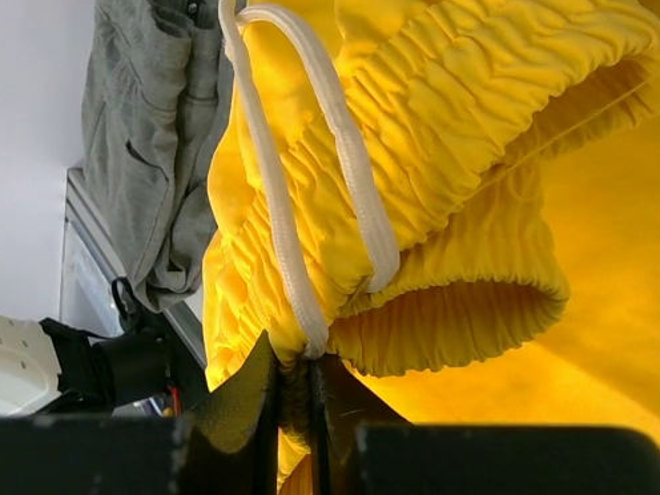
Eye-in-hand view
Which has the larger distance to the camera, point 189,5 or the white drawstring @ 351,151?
point 189,5

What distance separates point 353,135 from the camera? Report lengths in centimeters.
13.0

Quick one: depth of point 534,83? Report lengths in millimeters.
124

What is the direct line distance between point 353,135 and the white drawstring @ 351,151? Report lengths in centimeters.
0.4

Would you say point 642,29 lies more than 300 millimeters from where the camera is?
no

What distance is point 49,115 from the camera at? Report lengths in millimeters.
591

